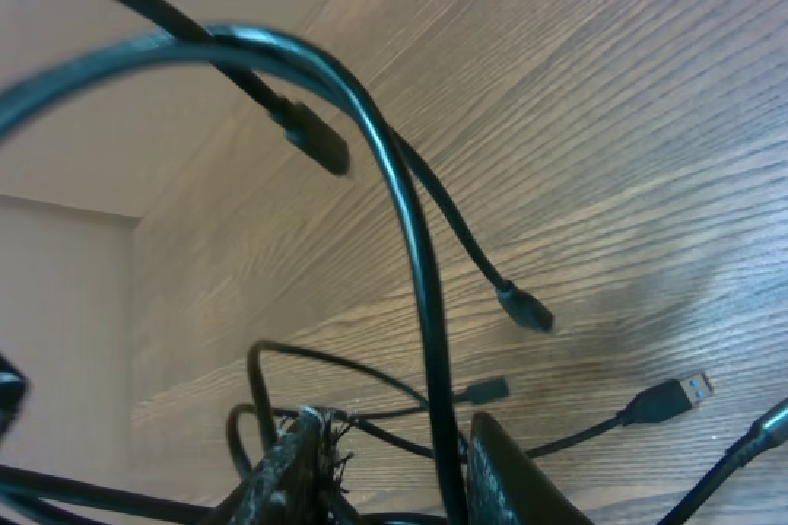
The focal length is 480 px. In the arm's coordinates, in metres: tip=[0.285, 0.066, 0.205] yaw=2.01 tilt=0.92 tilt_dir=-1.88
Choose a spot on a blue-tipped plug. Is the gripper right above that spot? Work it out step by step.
Blue-tipped plug: pixel (682, 393)
Where the gripper would land: (691, 370)
Gap right in the image ~ -0.006 m
Gap up in the image ~ -0.013 m
Image right, in the arm's axes = (cos(yaw), sin(yaw)) = (cos(2.01), sin(2.01)) = (-0.425, 0.905)
Image up, in the arm's axes = (-sin(yaw), cos(yaw)) = (-0.905, -0.425)
Move = gap right * image right + gap up * image up = -0.006 * (-0.425, 0.905) + (-0.013) * (-0.905, -0.425) = (0.014, 0.000) m
New position = tip + move = (0.285, 0.066) + (0.014, 0.000) = (0.299, 0.066) m
Length of the move = sqrt(0.014**2 + 0.000**2) = 0.014 m
Lined up (within 0.02 m)? 0.014 < 0.02, so yes
